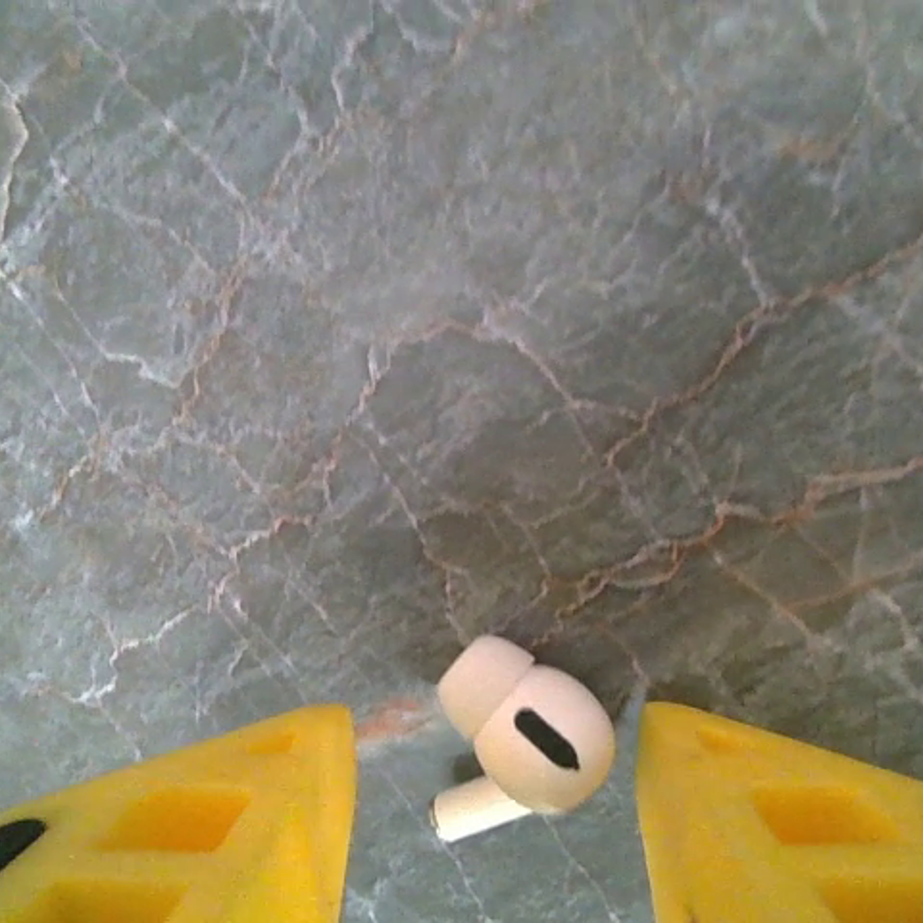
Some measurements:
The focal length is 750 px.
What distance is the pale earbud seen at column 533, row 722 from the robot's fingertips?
I'd put it at 0.8 centimetres.
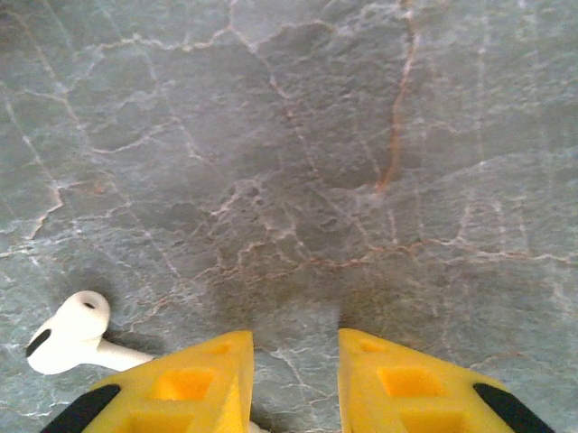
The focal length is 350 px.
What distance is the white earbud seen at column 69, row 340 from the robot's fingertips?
I'd put it at 5.8 centimetres.
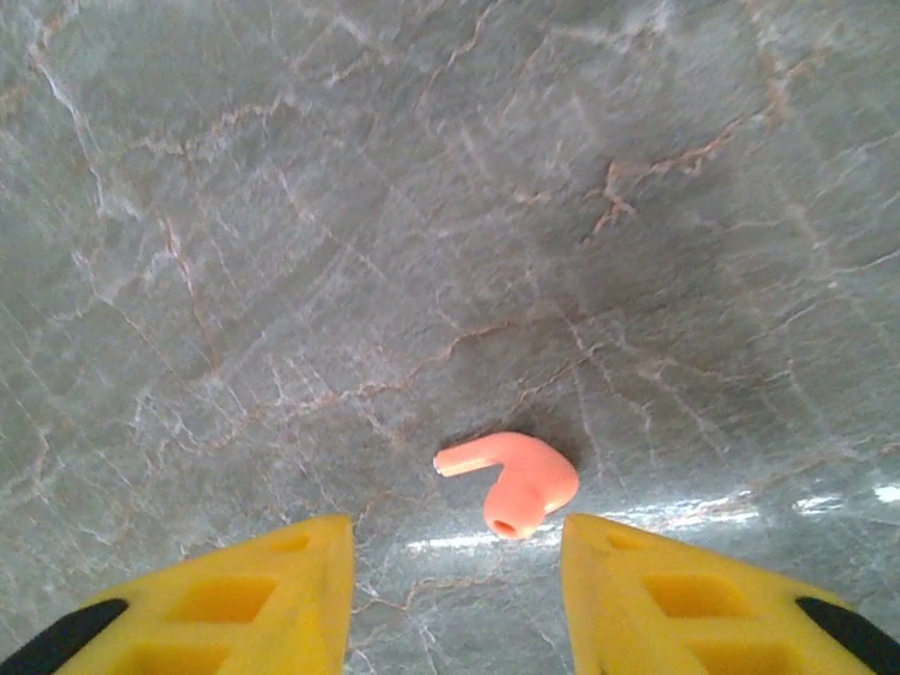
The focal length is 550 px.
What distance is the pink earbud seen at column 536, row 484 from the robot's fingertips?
I'd put it at 3.0 centimetres.
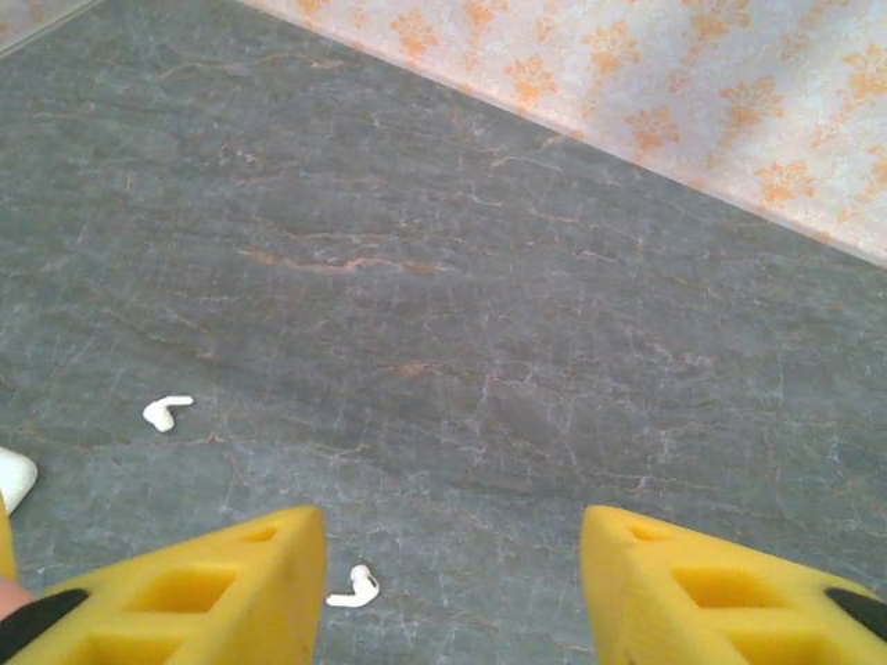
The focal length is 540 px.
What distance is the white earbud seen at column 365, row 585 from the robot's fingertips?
I'd put it at 28.2 centimetres.
